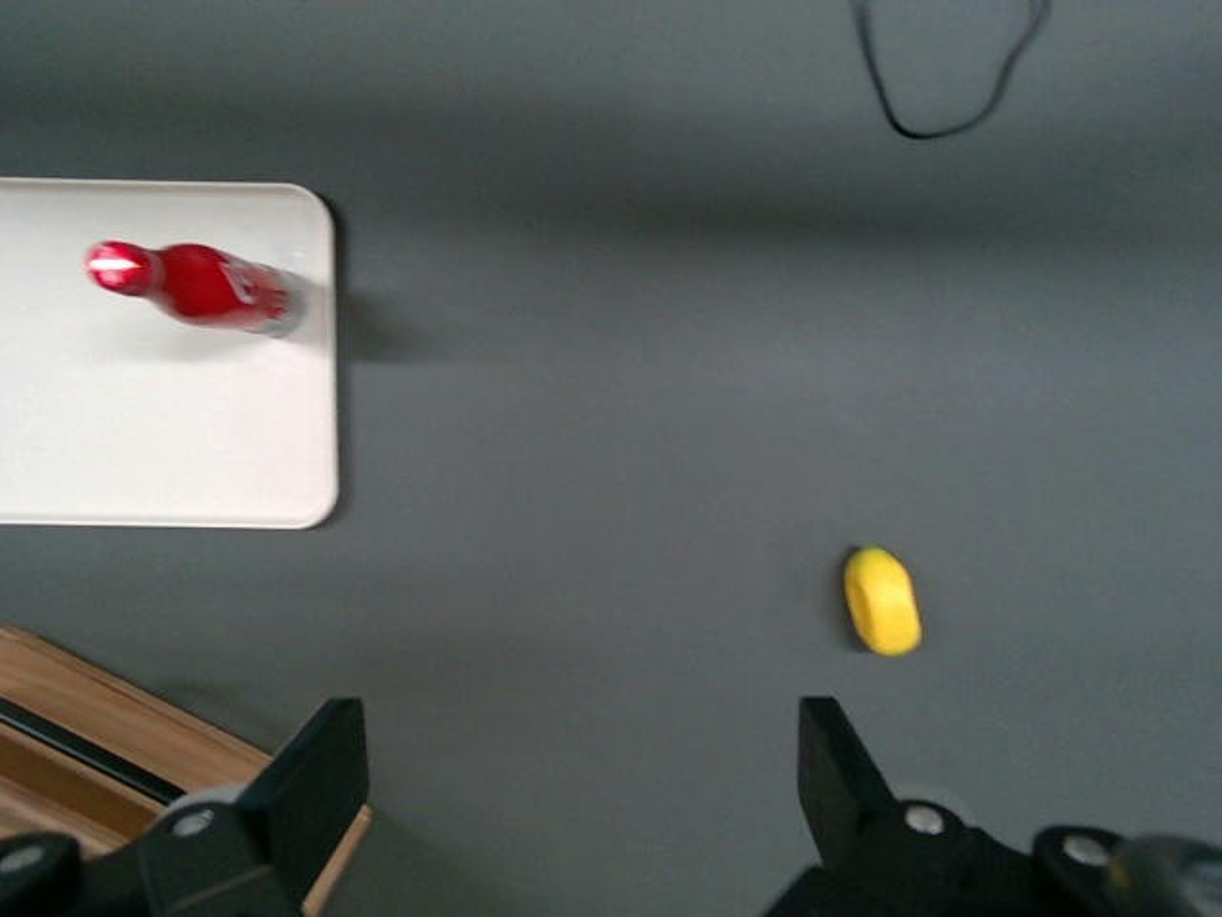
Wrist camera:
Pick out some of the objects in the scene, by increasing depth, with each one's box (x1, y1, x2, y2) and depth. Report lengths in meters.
- red bottle: [86, 241, 298, 336]; 0.452 m
- wooden box: [0, 627, 372, 917]; 0.473 m
- yellow computer mouse: [844, 546, 922, 657]; 0.555 m
- white tray: [0, 180, 338, 527]; 0.584 m

